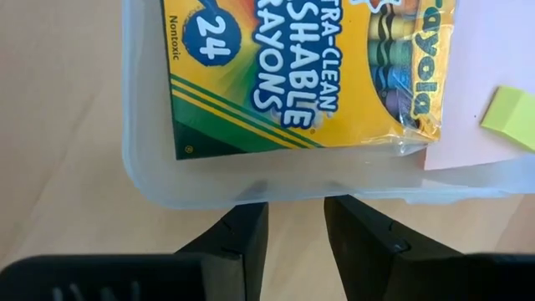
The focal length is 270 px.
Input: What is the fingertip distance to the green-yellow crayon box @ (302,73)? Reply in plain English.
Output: Something like 2.1 inches.
